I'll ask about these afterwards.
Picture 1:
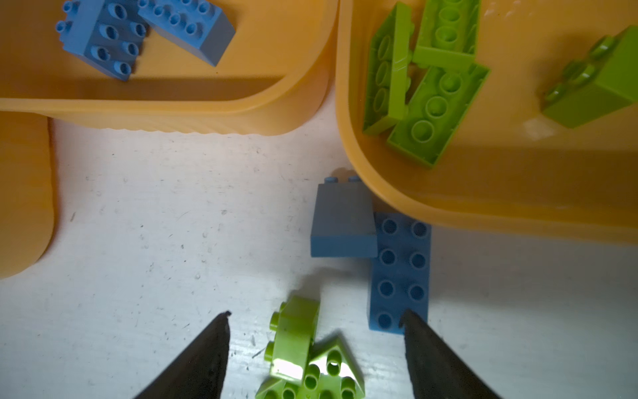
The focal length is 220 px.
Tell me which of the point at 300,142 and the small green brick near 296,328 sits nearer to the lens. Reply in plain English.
When the point at 300,142 and the small green brick near 296,328 are compared by distance to the camera, the closer is the small green brick near 296,328.
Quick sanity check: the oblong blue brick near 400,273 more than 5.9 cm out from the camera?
Yes
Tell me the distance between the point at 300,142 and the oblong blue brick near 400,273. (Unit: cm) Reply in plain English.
Measured point to point, the point at 300,142 and the oblong blue brick near 400,273 are 10.4 cm apart.
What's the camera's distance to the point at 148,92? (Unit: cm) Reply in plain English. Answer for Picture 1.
The camera sees the point at 148,92 at a depth of 18.4 cm.
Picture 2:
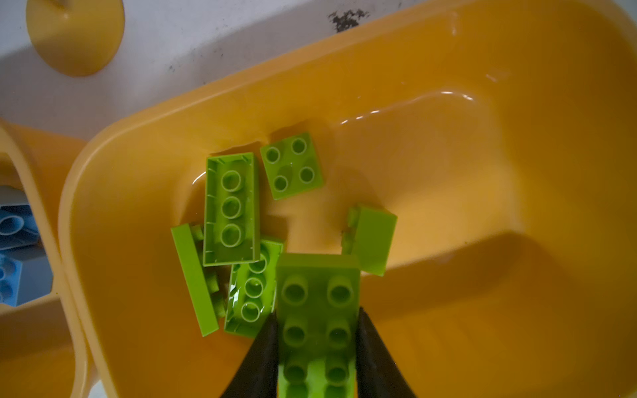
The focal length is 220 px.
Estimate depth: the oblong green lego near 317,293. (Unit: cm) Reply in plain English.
The oblong green lego near 317,293 lies at roughly 8.1 cm from the camera.
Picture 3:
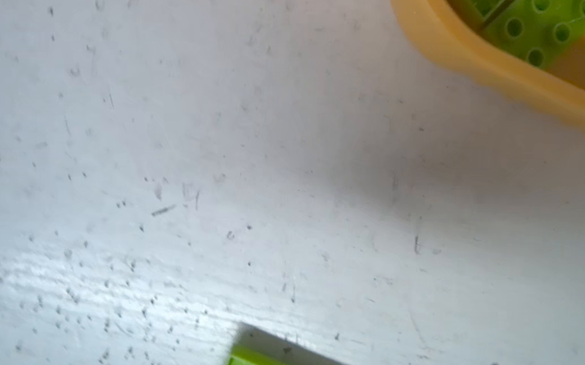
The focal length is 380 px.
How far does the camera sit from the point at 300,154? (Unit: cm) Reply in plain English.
In camera coordinates, the point at 300,154 has a depth of 18.0 cm.
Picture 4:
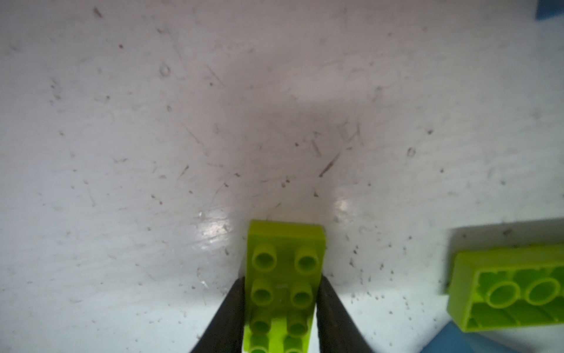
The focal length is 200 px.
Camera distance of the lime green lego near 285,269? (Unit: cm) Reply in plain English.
Measured from the camera, the lime green lego near 285,269 is 8.0 cm away.
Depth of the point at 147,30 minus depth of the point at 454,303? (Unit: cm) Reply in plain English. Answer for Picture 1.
The point at 147,30 is more remote from the camera than the point at 454,303 by 5.0 cm.
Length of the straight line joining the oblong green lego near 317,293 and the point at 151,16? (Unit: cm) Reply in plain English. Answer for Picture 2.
The Euclidean distance from the oblong green lego near 317,293 to the point at 151,16 measures 20.4 cm.
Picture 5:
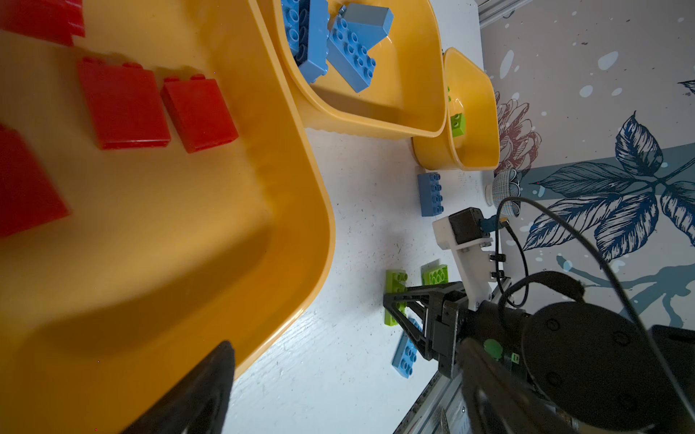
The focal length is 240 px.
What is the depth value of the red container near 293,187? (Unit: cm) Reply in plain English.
Seen from the camera, the red container near 293,187 lies at a depth of 17.7 cm.
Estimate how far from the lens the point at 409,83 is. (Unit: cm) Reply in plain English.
The point at 409,83 lies at roughly 34.0 cm from the camera.
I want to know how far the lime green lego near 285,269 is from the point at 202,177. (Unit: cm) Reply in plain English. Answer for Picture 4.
A straight line from the lime green lego near 285,269 to the point at 202,177 would be 4.8 cm long.
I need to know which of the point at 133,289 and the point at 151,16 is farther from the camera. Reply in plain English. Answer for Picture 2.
Of the point at 133,289 and the point at 151,16, the more remote from the camera is the point at 151,16.
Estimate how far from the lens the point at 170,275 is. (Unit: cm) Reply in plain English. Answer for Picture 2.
Along the camera's viewing axis, the point at 170,275 is 13.9 cm out.
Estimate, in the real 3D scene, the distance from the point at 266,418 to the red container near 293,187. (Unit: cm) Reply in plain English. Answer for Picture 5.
A straight line from the point at 266,418 to the red container near 293,187 would be 17.6 cm long.
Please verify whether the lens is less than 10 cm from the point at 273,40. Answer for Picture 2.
No
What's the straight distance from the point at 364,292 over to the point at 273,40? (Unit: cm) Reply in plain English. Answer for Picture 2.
The estimated distance from the point at 273,40 to the point at 364,292 is 17.2 cm.
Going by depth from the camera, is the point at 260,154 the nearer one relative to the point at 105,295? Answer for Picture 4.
Yes
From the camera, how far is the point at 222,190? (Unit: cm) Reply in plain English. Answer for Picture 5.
The point at 222,190 appears at a camera distance of 18.0 cm.
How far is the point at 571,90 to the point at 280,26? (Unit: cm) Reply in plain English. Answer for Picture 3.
The point at 571,90 and the point at 280,26 sit about 11.9 cm from each other.
